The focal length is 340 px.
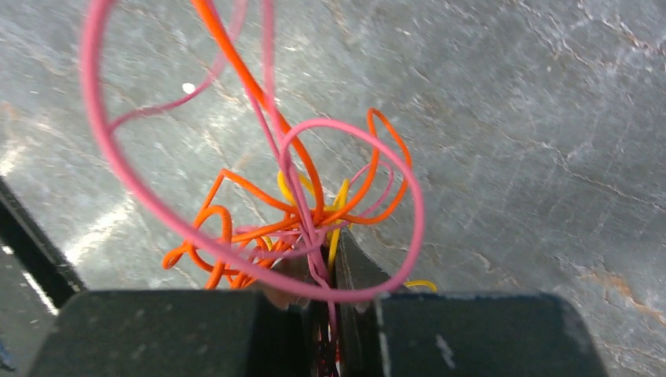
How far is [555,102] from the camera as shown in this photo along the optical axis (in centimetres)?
17.0

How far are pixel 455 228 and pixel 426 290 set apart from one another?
4.1 cm

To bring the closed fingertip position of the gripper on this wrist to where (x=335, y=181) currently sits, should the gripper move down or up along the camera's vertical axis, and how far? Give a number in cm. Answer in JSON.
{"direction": "up", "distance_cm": 2.2}

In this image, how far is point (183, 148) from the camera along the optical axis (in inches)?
8.19

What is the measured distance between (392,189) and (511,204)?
2.51 inches

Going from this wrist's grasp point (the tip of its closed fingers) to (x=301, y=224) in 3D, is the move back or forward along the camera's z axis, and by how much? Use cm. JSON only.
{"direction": "back", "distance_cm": 2.8}

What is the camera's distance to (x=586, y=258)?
0.179m

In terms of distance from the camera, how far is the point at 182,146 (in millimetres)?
208

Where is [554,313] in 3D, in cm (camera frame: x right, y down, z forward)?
(2.1, 1.2, 3.2)

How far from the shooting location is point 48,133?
22.3cm

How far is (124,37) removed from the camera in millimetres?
203

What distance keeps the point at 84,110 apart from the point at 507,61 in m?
0.252

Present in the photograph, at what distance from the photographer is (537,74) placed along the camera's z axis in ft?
0.557

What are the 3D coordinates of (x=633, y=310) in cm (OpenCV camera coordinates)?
(16.1, 6.5, 17.9)

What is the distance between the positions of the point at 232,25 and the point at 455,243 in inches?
6.93

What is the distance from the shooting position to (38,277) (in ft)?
0.797

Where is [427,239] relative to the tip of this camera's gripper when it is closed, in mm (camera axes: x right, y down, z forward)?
(56, 11, 42)

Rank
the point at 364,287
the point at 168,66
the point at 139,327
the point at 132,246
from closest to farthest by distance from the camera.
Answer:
1. the point at 139,327
2. the point at 364,287
3. the point at 168,66
4. the point at 132,246

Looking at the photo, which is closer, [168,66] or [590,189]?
[590,189]

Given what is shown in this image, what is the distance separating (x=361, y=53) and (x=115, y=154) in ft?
0.543

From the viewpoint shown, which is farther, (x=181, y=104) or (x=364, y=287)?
(x=181, y=104)

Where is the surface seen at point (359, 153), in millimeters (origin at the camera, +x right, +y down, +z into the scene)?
(16, -20, 191)

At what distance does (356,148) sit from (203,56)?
10.5 cm

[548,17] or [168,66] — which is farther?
[168,66]

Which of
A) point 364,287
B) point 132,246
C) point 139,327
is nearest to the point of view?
point 139,327

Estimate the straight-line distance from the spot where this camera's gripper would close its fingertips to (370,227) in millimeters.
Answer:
53

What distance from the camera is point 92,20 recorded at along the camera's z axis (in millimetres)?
205
